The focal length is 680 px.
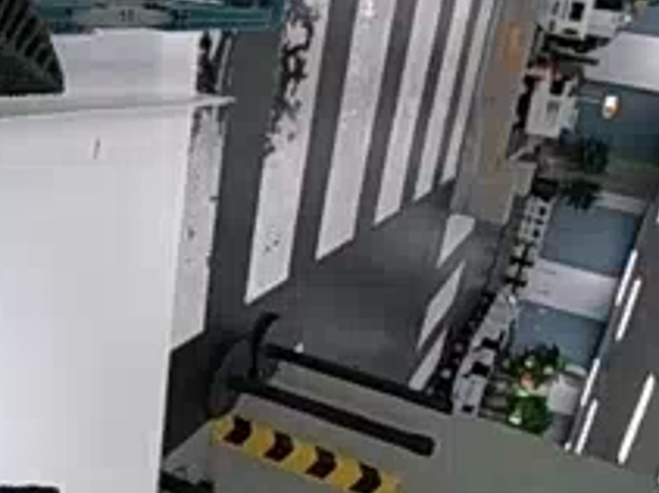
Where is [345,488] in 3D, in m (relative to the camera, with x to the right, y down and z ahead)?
(0.060, 0.941, 2.573)

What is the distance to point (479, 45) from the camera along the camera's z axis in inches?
228.70

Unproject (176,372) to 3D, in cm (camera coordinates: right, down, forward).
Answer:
(-54.5, 45.2, 238.0)

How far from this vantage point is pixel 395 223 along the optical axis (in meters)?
4.826

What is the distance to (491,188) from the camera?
6.809m

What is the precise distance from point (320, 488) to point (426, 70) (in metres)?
2.811

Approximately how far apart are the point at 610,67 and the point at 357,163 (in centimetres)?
1256.5

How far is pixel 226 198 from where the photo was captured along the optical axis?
240.0cm

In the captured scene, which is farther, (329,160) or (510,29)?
(510,29)

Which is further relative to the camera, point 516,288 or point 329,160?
point 516,288

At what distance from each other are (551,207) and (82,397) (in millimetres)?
15415

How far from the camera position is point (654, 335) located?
9.166 m

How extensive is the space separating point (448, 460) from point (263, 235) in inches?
48.14

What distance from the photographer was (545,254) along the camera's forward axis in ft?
50.054

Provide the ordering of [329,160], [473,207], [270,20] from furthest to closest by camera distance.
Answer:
[473,207] > [329,160] > [270,20]

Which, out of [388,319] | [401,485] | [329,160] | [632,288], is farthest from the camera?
[632,288]

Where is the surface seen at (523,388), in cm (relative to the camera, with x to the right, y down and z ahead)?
(311.8, 230.2, 1085.0)

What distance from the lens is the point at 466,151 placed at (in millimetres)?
6606

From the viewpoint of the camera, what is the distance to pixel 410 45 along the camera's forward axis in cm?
395.3

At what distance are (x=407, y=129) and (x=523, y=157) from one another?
641.9 centimetres

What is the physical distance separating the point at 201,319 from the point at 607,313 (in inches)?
554.68

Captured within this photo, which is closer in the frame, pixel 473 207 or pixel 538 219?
pixel 473 207

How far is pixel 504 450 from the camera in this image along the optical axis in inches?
116.41
